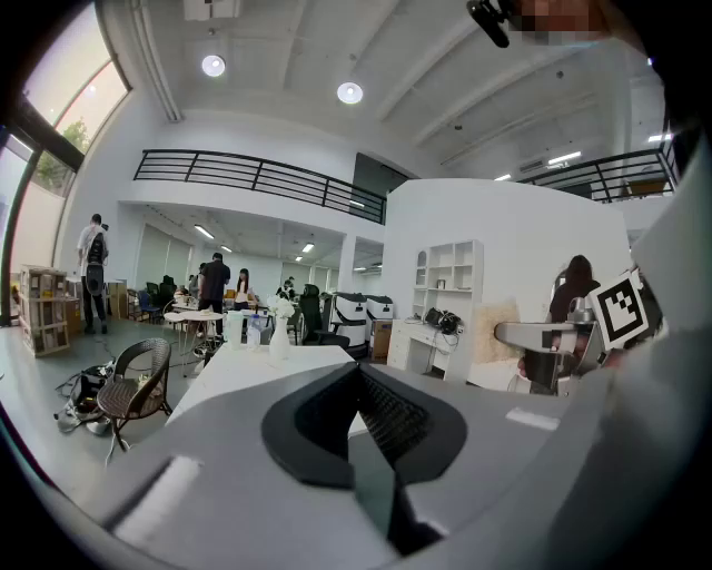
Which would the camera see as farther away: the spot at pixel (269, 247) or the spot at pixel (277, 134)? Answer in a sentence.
Seen from the camera, of the spot at pixel (269, 247) and the spot at pixel (277, 134) the further one is the spot at pixel (269, 247).
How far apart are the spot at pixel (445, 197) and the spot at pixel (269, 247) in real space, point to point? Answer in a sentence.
The real-world distance between the spot at pixel (445, 197) and the spot at pixel (269, 247) is approximately 5.13 m.
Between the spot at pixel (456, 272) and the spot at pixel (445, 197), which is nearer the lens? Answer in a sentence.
Checking the spot at pixel (445, 197) against the spot at pixel (456, 272), the one with less depth is the spot at pixel (456, 272).
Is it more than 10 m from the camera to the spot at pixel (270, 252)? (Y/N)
N
